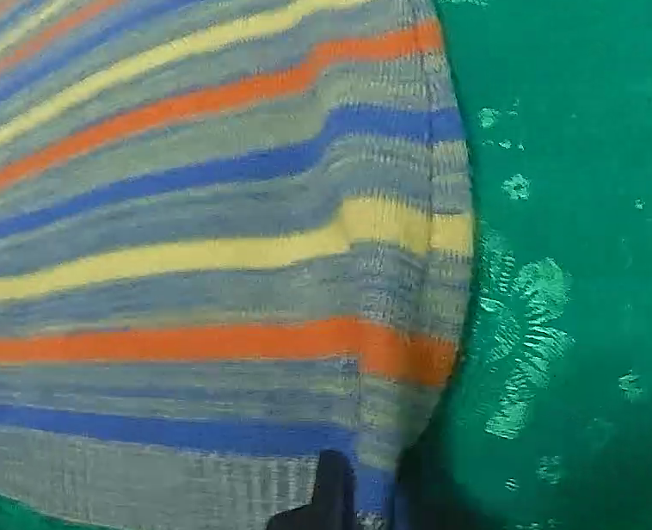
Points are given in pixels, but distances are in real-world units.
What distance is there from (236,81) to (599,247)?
0.118 metres

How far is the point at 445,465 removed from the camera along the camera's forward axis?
0.365ft

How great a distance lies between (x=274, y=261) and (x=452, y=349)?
5.2 cm

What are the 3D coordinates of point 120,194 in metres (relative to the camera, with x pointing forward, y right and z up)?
(0.169, -0.069, 0.025)

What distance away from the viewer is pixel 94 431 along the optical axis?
14.8 centimetres

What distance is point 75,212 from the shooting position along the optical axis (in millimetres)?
176

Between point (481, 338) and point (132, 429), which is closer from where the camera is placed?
point (481, 338)

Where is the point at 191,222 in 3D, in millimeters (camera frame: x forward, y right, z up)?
(153, -40, 13)

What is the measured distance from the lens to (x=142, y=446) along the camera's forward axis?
0.459ft

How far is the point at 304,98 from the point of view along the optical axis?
0.492 feet

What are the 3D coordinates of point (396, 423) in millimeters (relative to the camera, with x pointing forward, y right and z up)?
(107, 15, -33)

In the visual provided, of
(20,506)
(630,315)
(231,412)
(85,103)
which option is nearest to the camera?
(630,315)

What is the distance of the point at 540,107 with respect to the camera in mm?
121

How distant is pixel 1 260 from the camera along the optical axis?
0.623ft

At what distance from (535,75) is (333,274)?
0.241ft

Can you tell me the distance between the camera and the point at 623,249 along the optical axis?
107 millimetres

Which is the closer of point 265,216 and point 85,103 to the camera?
point 265,216

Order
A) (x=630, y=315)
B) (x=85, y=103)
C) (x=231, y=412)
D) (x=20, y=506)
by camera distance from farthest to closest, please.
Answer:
(x=85, y=103)
(x=20, y=506)
(x=231, y=412)
(x=630, y=315)

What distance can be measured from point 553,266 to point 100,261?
13.6cm

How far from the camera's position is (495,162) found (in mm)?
123

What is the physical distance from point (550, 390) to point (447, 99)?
0.076 m

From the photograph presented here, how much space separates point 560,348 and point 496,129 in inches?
2.19

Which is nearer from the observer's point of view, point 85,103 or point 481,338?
point 481,338
